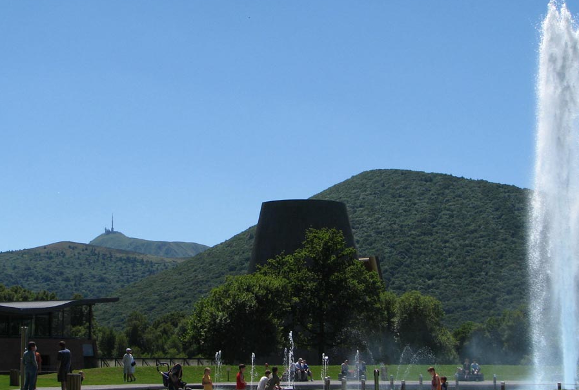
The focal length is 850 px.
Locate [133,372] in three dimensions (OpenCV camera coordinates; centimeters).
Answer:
(-693, 787, 3793)

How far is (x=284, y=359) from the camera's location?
54.2m

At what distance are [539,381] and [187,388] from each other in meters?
15.7

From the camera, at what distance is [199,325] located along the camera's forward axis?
50287mm

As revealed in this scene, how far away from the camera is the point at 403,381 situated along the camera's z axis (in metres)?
24.6

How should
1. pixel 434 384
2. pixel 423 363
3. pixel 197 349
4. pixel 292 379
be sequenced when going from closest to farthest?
1. pixel 434 384
2. pixel 292 379
3. pixel 197 349
4. pixel 423 363

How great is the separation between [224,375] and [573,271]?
19984mm

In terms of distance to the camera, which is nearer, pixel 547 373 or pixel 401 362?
pixel 547 373

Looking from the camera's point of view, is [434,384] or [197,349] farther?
[197,349]

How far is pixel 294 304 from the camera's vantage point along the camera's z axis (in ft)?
173

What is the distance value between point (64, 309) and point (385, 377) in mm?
23648

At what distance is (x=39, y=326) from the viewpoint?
2505 inches

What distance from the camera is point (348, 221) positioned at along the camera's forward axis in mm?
63805

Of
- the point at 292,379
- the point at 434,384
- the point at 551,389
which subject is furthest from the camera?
the point at 292,379

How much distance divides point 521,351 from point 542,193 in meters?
49.7

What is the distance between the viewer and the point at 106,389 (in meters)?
31.2

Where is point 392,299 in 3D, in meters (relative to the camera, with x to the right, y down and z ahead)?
(8.82, 8.94, 74.08)

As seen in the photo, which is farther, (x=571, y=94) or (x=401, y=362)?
(x=401, y=362)

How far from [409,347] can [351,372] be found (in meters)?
34.3

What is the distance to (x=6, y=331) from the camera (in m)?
54.5

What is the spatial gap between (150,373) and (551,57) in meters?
23.1

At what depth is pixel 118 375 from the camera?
38.6 metres

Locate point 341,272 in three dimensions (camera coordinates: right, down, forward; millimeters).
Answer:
(3130, 4709, 52146)
